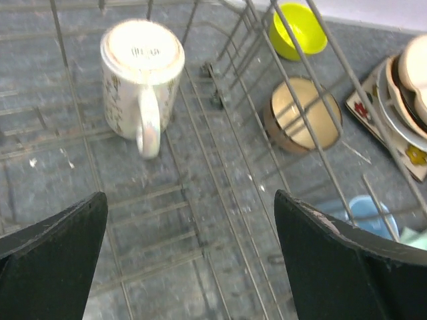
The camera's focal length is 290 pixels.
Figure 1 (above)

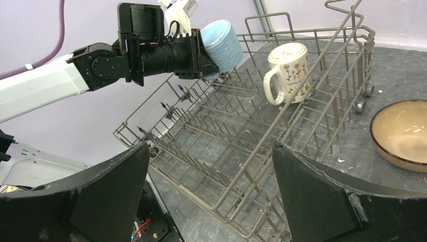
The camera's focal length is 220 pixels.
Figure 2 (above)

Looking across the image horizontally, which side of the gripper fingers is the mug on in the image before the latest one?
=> left
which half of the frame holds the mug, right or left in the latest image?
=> right
